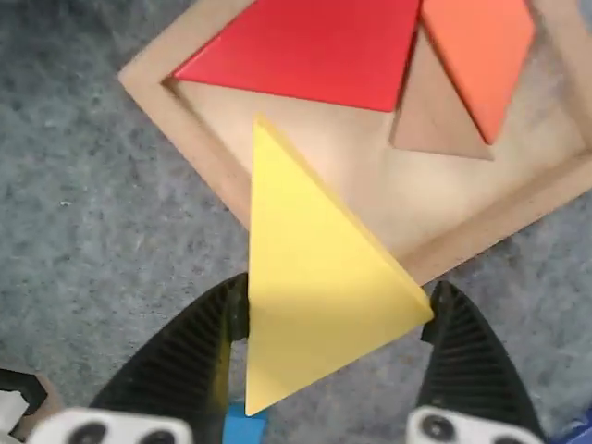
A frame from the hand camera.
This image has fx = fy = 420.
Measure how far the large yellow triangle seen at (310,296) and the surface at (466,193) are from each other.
Around 8.1 centimetres.
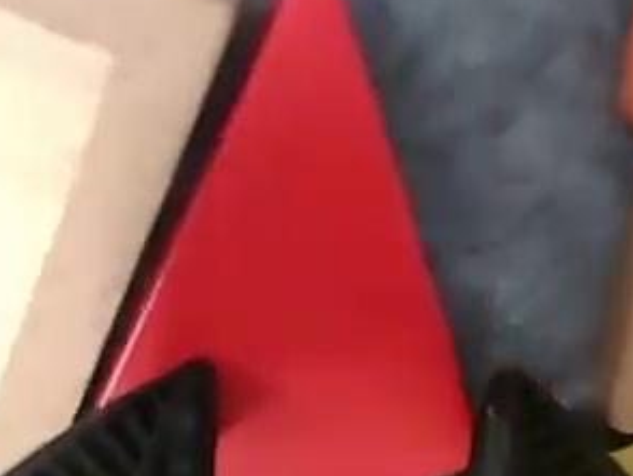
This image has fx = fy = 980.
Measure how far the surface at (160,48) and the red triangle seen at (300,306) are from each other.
Around 3.4 centimetres.
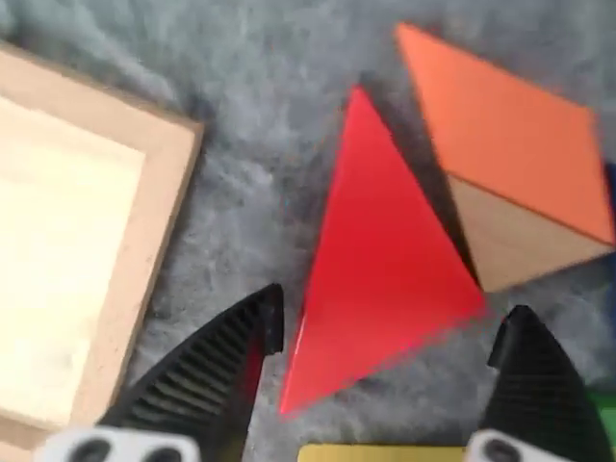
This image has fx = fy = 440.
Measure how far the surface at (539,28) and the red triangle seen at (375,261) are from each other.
Around 6.6 centimetres.
